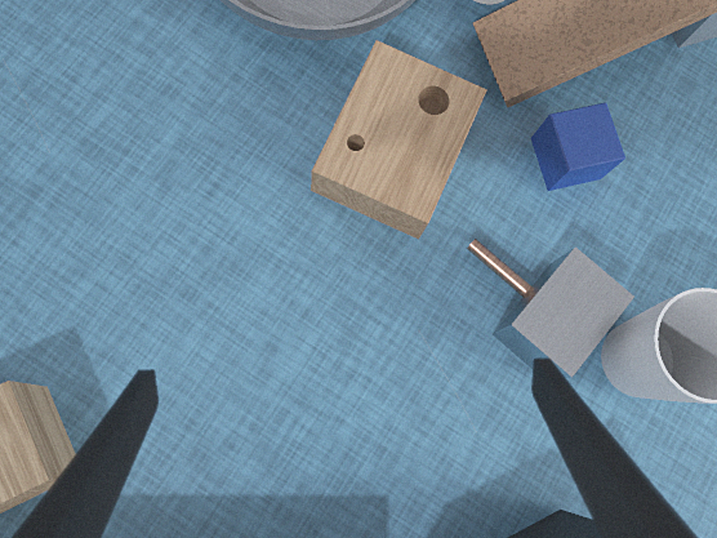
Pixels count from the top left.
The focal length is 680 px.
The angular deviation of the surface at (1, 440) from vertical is 90°.
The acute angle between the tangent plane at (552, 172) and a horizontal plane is 90°.
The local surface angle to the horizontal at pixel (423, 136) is 0°.
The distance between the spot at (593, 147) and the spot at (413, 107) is 11.1 centimeters.
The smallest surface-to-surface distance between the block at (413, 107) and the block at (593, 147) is 4.0 centimeters.
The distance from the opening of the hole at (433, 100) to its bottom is 1.6 centimeters.
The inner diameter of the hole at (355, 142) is 1.1 centimeters.
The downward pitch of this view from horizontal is 76°.
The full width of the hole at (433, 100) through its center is 1.9 centimeters.
